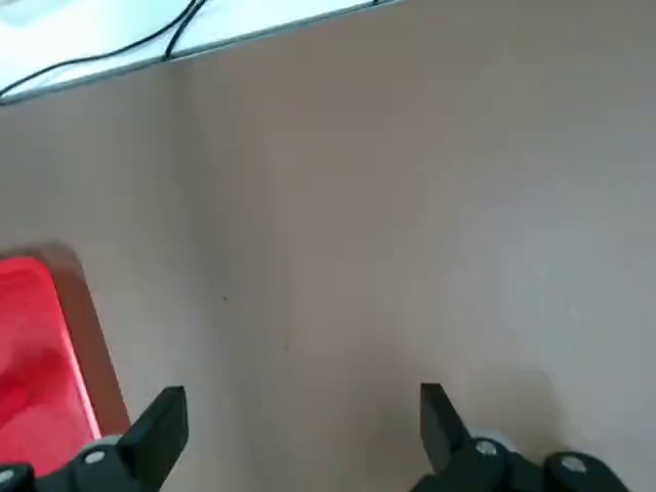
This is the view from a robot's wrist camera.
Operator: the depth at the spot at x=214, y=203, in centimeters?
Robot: 50.2 cm
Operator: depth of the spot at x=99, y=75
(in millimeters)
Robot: 494 mm
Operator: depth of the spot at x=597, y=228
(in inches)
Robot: 19.4 in
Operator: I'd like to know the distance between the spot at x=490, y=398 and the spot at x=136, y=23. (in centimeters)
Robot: 65.3 cm
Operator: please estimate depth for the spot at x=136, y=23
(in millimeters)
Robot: 484 mm
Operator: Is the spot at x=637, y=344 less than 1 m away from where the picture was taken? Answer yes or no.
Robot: yes
